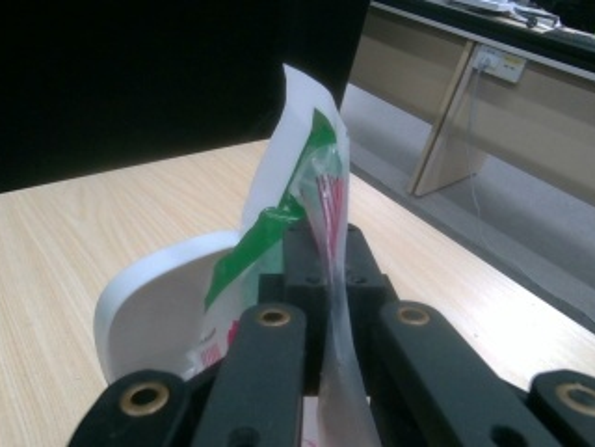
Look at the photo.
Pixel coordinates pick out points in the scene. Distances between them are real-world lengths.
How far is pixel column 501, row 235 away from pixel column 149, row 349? Approximately 1734 millimetres
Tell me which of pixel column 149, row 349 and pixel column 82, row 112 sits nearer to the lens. Pixel column 149, row 349
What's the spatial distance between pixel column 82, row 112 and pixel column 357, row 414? Approximately 771 millimetres
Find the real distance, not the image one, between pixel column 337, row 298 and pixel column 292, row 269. Approximately 11 millimetres
